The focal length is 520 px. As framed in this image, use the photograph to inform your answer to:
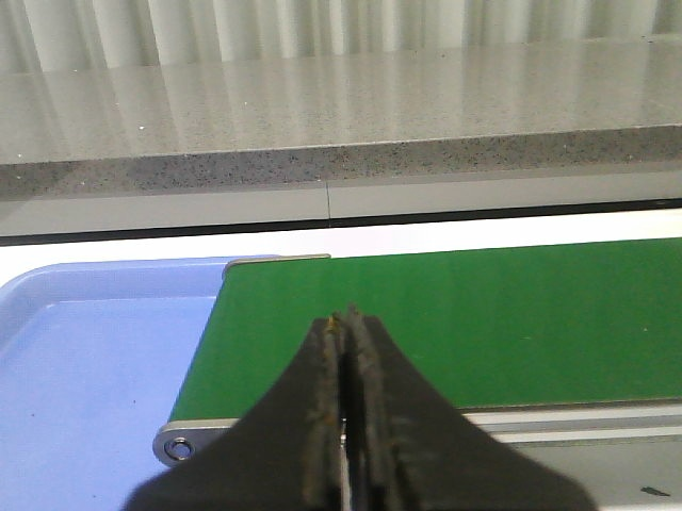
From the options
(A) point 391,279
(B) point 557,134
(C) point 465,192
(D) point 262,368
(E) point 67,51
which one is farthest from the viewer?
(E) point 67,51

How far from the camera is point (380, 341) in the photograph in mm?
103

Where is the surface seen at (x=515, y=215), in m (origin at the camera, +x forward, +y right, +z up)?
(0.588, 0.194, 0.018)

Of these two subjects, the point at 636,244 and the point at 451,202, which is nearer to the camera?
the point at 636,244

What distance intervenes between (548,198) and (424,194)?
13.6 centimetres

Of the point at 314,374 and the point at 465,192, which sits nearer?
the point at 314,374

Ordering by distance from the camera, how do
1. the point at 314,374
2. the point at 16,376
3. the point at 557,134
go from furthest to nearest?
the point at 557,134, the point at 16,376, the point at 314,374

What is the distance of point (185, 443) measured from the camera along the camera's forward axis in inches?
9.96

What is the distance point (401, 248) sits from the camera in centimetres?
52.8

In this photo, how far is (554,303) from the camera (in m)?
0.317

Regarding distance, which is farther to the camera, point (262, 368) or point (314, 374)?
point (262, 368)

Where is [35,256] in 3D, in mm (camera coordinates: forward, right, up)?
(571, -331, -26)

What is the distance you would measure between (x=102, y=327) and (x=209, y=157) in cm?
20.3

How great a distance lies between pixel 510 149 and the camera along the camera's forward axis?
54.3 cm

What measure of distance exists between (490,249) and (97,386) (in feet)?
0.982

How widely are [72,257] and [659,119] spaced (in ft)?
2.071

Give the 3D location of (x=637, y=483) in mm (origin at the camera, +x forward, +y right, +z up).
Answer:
(276, 156, -133)

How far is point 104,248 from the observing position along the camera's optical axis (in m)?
0.574

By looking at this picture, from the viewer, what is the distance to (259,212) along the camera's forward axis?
23.12 inches

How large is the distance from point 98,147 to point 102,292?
19.6 centimetres

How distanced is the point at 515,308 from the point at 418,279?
0.214 feet

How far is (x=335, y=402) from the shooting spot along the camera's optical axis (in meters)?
0.083

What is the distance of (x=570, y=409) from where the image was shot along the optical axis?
0.813 ft
